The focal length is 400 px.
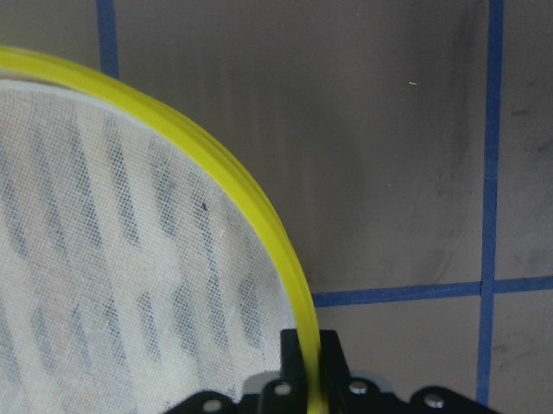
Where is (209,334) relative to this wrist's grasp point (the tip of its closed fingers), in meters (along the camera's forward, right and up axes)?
(0.016, -0.042, 0.002)

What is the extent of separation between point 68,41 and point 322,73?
150mm

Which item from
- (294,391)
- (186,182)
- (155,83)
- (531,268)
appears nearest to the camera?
(294,391)

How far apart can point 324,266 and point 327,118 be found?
0.10 m

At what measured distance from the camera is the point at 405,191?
0.862ft

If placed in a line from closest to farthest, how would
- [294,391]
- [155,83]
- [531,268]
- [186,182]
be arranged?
[294,391] → [186,182] → [155,83] → [531,268]

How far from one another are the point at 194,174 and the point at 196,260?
0.122 feet

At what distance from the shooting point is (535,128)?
0.27m

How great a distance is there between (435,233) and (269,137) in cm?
12.7

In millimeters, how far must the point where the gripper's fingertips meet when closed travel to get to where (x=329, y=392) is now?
38

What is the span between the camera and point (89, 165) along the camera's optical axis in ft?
0.53

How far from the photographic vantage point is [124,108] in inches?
4.82

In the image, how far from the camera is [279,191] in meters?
0.26

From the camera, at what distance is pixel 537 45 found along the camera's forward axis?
258mm

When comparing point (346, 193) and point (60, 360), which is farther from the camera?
point (346, 193)

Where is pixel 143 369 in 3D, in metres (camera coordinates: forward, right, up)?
(0.181, -0.061, -0.073)

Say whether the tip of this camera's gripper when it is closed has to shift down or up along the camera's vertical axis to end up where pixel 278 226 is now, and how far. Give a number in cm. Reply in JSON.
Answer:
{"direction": "up", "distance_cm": 5.1}

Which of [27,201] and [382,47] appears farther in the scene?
[382,47]

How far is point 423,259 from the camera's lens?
27.0 cm

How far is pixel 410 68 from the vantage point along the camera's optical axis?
252 millimetres

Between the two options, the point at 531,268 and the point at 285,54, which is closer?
the point at 285,54

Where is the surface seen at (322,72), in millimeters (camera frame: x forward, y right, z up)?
(248, 27, 83)

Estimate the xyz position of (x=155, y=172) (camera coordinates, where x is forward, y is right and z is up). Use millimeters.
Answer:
(162, -49, 14)

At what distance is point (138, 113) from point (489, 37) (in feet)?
0.77

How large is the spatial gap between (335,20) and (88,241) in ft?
0.61

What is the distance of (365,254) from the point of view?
26.6 cm

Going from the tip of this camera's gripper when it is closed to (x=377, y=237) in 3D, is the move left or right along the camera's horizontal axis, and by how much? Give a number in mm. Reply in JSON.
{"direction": "right", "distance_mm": 53}
